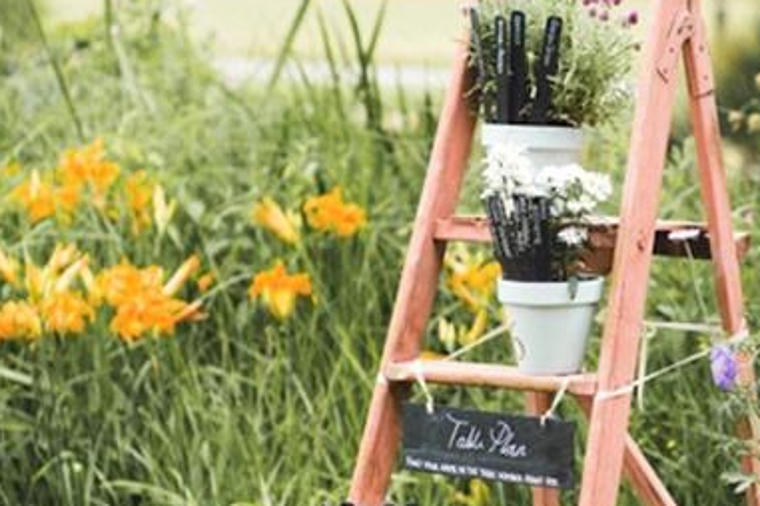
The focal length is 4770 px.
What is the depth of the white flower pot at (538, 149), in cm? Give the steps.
Opposite edges: (481, 144), (585, 148)
Physical size ≈ 14.6 cm
Apparent size = √((585 - 481)² + (148 - 144)²) = 104 px
Depth = focal length × physical size / apparent size = 4770 × 14.6 / 104 = 669.6 cm
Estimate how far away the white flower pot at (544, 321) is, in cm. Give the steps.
Opposite edges: (497, 292), (603, 292)
Physical size ≈ 14.7 cm
Apparent size = 603 - 497 = 106 px
Depth = focal length × physical size / apparent size = 4770 × 14.7 / 106 = 661.5 cm
